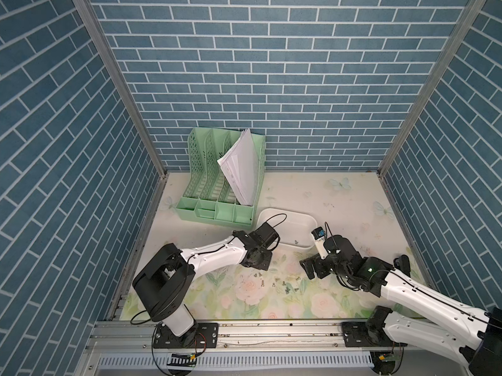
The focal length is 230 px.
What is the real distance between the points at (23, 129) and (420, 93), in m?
1.285
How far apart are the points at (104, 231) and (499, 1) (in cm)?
141.5
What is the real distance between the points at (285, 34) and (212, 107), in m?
0.399
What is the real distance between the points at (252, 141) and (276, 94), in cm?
21.8
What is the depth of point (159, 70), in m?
0.868
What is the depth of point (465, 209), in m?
0.762
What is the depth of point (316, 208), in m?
1.088
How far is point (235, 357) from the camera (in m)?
0.716
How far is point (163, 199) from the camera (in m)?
1.122
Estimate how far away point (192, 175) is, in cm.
108.1
